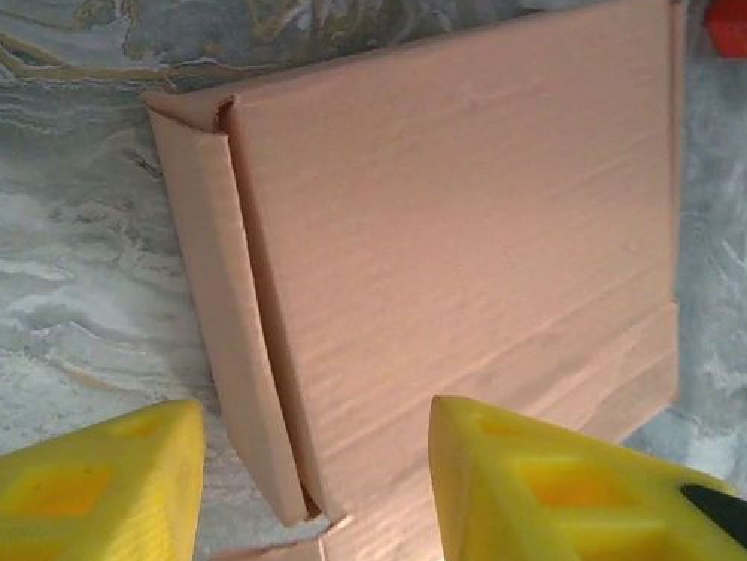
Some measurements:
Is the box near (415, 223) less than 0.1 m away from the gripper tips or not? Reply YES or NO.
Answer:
YES.
